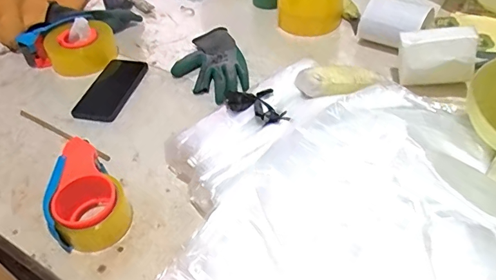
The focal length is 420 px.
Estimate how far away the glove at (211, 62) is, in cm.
81.9
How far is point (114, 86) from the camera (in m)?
0.780
